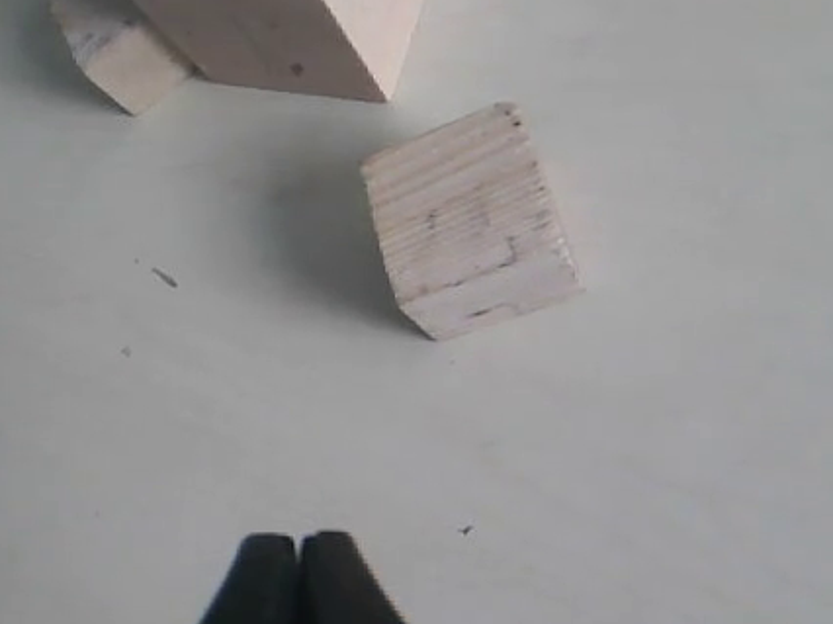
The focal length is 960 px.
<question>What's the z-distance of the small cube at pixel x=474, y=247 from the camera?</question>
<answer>approx. 27.9 centimeters</answer>
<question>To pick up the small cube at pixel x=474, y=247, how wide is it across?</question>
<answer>approx. 5.0 centimeters</answer>
